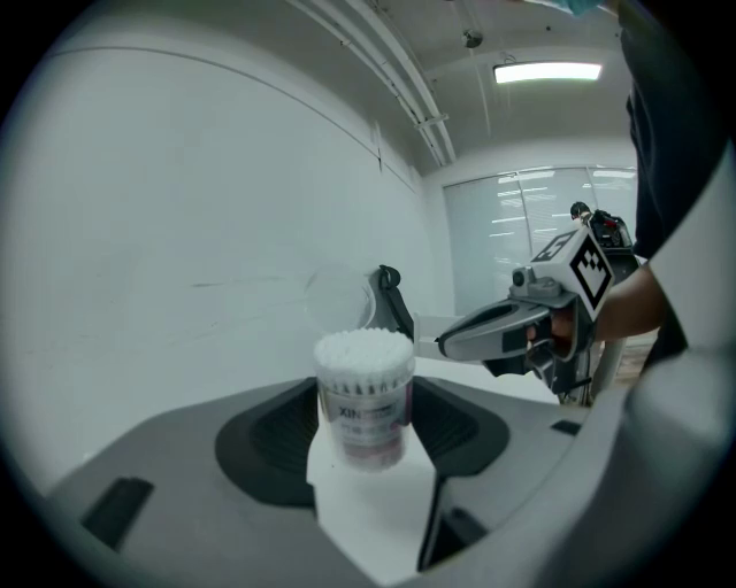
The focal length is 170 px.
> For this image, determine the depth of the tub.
0.067 m
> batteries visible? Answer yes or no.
no
